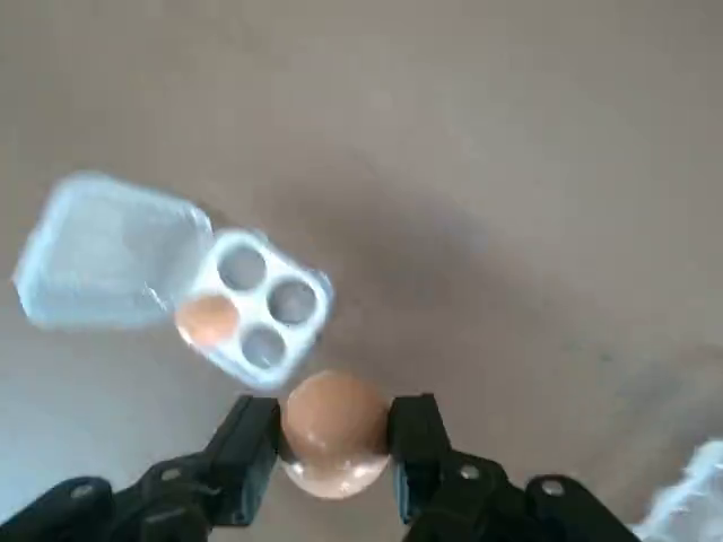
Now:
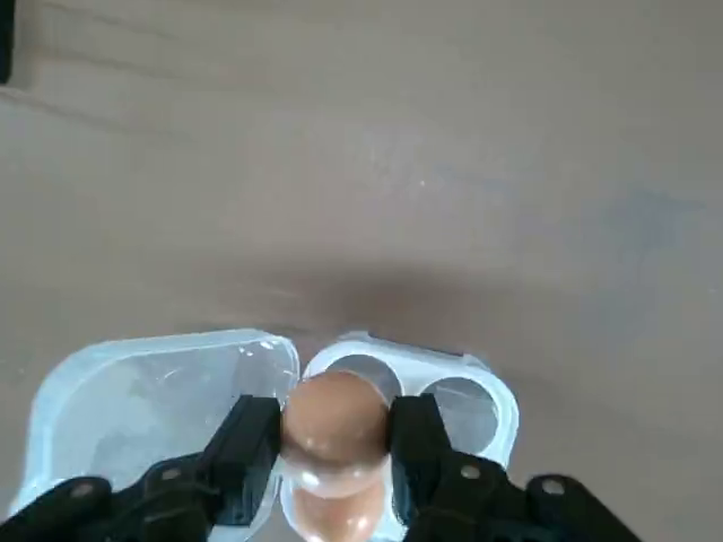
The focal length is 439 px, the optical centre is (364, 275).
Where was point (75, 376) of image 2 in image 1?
[78, 190]
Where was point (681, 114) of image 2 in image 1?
[506, 174]
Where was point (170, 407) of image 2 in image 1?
[126, 230]
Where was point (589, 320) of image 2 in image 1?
[404, 281]
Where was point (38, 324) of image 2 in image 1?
[64, 152]
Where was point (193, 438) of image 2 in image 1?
[136, 256]
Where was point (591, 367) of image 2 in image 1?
[395, 310]
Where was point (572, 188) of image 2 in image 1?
[423, 194]
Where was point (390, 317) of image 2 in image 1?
[284, 232]
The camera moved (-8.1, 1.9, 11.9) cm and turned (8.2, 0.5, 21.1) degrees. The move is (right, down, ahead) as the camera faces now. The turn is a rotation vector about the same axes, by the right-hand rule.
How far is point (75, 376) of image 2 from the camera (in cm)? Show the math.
In image 1: (78, 190)
Lens distortion: small
Without the rotation = (78, 190) rotated by (-8.2, -0.5, -21.1) degrees = (73, 361)
Parallax in y = 361 - 376 = -15 px
Pixels from centre = 361 - 275 = 86 px
Depth = (focal length * move down - pixels from centre * move ahead) / parallax = (439 * 1.9 - 86 * 11.9) / (-15) = (834.1 - 1023.4) / (-15) = -189.3 / (-15) = 12.6 cm
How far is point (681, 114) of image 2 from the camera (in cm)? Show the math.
In image 1: (506, 174)
Lens distortion: small
Without the rotation = (506, 174) rotated by (-8.2, -0.5, -21.1) degrees = (465, 195)
Parallax in x = 465 - 681 = -216 px
Pixels from centre = 465 - 364 = 101 px
Depth = (focal length * move right - pixels from centre * move ahead) / parallax = (439 * (-8.1) - 101 * 11.9) / (-216) = (-3555.9 - 1201.9) / (-216) = -4757.8 / (-216) = 22.0 cm
